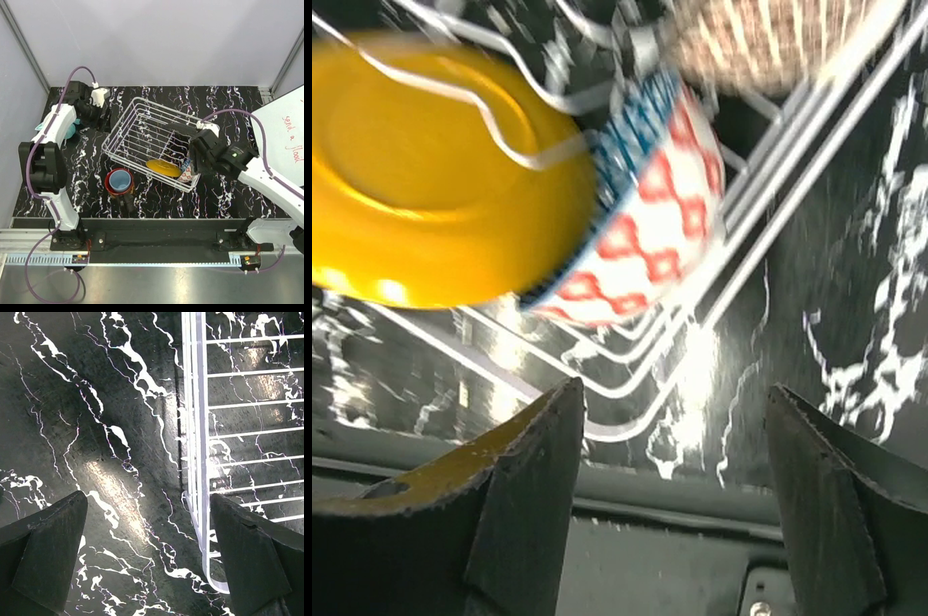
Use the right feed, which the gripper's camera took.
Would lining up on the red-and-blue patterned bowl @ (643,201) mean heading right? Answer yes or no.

No.

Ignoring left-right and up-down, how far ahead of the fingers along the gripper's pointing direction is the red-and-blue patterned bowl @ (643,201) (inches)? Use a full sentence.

Along the gripper's pointing direction, the red-and-blue patterned bowl @ (643,201) lies ahead of the fingertips by 3.2 inches.

